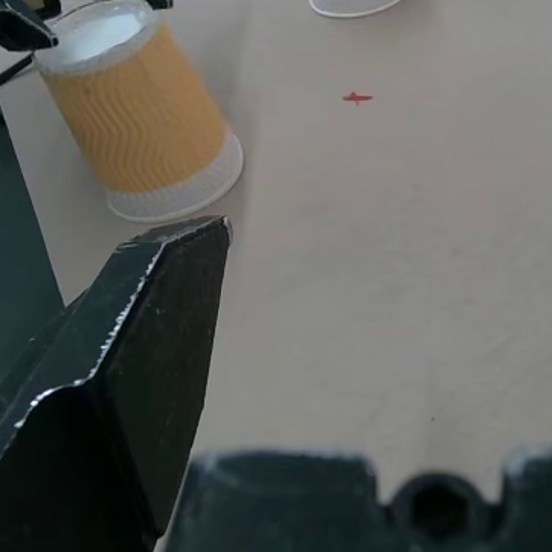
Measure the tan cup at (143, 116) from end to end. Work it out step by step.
True span ≈ 10.2 cm
Edge pixels: (87, 6), (192, 210)
Span in pixels = √((192 − 87)² + (210 − 6)²) = 229 px
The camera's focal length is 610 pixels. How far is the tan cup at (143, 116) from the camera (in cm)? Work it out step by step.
Distance from the camera = focal length × true span / span in pixels = 610 × 10.2 / 229 = 27.2 cm
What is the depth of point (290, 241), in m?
0.267
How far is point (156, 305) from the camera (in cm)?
6.9
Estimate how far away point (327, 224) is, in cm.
27.0
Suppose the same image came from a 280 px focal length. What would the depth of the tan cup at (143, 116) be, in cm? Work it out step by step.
Distance from the camera = focal length × true span / span in pixels = 280 × 10.2 / 229 = 12.5 cm
